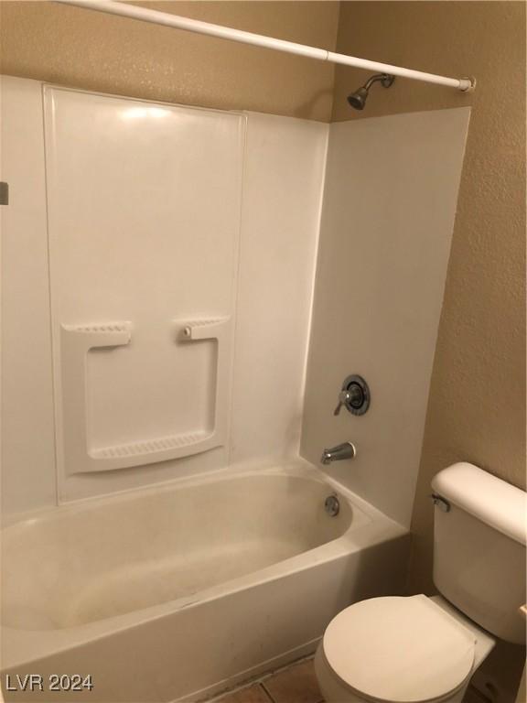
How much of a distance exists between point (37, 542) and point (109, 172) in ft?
4.08

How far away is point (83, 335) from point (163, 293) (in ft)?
1.03

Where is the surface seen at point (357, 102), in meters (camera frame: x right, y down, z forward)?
(0.30, -0.79, 1.76)

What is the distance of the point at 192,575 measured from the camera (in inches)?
82.5

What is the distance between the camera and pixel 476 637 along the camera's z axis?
4.93 ft

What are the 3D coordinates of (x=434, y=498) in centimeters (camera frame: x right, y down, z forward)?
(50, 43, 162)

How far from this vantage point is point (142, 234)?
187 cm

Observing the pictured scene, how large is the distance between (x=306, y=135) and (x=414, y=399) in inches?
42.3

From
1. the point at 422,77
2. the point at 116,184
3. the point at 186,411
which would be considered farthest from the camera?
the point at 186,411

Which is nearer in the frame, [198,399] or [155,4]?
[155,4]

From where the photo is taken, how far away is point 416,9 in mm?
1764

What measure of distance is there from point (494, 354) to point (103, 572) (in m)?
1.53

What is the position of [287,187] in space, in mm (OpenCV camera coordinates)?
(94, -634, 2135)

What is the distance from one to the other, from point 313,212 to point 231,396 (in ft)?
2.66

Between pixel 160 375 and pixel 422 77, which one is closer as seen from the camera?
pixel 422 77

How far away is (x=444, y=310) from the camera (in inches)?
69.2

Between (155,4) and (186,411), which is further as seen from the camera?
(186,411)

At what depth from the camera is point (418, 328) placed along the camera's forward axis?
185 centimetres

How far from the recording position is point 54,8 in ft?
5.22

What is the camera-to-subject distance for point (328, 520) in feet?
7.27

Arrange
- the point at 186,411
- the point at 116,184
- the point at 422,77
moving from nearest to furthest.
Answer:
the point at 422,77 < the point at 116,184 < the point at 186,411

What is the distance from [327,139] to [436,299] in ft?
2.73

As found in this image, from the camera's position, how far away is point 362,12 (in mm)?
1978
